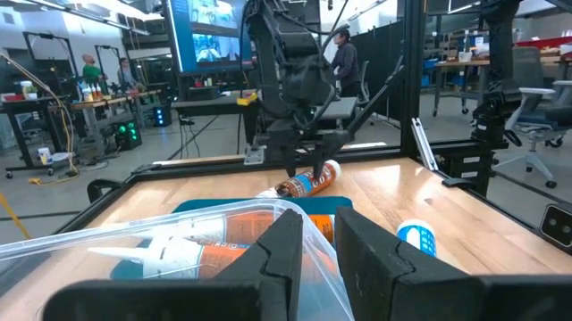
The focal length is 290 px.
How far away from the viewer does the table at <366, 168> sit?
76 cm
Measure how much further back the surface at <157, 59> is relative to the surface at <129, 133>.
70 cm
Determine whether the surface at <287, 189> or the surface at <231, 177> is closer to the camera.
The surface at <287, 189>
Tell me the distance between the camera and the surface at <460, 240>.
43 cm
What's the as-the-crow-flies distance from the table at <366, 168> to the surface at <157, 59>?
498 cm
Range to the surface at <324, 98>?
47 cm
